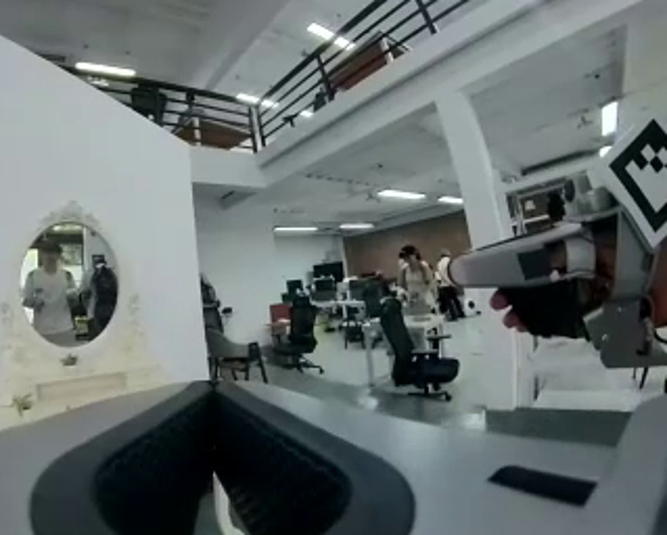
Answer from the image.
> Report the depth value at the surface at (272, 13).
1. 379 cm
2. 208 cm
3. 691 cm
1.
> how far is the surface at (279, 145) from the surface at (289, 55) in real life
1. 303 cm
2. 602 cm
1.
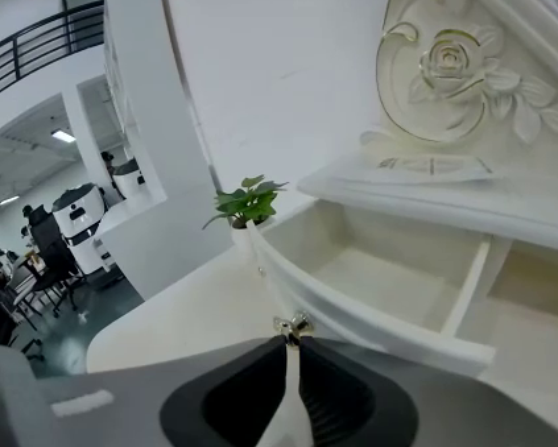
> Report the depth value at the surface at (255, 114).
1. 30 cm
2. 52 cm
2.
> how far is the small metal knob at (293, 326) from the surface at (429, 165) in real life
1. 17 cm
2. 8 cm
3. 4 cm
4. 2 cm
1.
